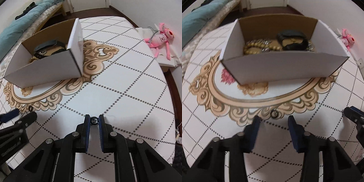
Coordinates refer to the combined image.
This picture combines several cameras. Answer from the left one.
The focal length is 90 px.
Straight-line distance, point column 50, row 70 to the white cardboard box at column 45, row 71, in millimetres? A rough figure will do.
Answer: 9 mm
What's the distance to the white cardboard box at column 45, row 71 from the camera position, in millimetres? A rough figure will do.
Answer: 130 mm
Please compute the straight-line distance between point column 162, row 51 and point column 25, row 71. Measure in millimetres. A rough figure will do.
Answer: 803 mm
What is the Euclidean distance between point column 146, row 91 and point column 69, row 53, in millimetres? A rough figure will do.
Answer: 140 mm
how far point column 30, row 115 from point column 112, row 135
Measure in millimetres. A rough figure will do.
Answer: 141 mm
